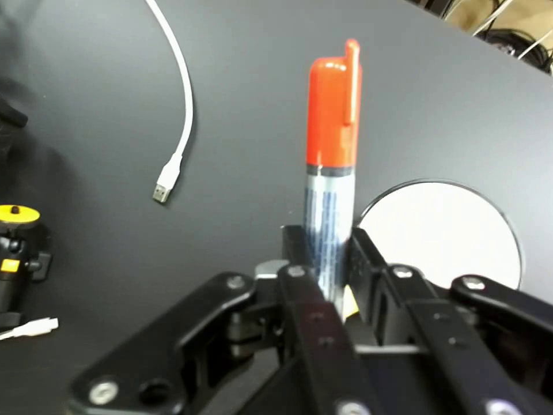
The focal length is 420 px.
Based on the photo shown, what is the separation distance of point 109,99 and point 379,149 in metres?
0.233

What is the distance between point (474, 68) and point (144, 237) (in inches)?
11.82

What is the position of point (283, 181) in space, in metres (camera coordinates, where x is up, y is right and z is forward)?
(0.021, 0.005, 0.344)

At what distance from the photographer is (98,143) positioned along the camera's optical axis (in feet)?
1.164

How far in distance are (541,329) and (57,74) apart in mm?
394

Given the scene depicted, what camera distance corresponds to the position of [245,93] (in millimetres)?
355

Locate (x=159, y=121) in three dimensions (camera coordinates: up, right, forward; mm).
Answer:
(73, -100, 355)

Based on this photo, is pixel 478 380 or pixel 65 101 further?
pixel 65 101

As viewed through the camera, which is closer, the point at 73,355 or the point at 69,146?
the point at 73,355

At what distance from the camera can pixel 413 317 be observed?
10.1 cm

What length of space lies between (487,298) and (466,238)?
0.446 feet

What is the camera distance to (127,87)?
0.360 metres

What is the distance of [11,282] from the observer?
31.2 cm

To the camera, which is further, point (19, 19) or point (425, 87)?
point (19, 19)

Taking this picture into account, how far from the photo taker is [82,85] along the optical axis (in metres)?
0.362

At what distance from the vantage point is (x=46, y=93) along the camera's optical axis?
36.3 cm

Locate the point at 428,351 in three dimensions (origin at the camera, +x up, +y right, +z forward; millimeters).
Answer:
(-30, 32, 91)

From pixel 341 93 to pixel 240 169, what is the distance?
0.209m

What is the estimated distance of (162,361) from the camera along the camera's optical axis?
0.291 ft

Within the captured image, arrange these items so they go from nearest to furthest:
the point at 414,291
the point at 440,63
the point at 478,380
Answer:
the point at 478,380 → the point at 414,291 → the point at 440,63

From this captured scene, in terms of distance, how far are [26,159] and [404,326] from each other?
358 mm

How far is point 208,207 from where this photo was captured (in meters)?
0.343

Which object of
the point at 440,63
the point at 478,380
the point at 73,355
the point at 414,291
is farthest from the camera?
the point at 440,63
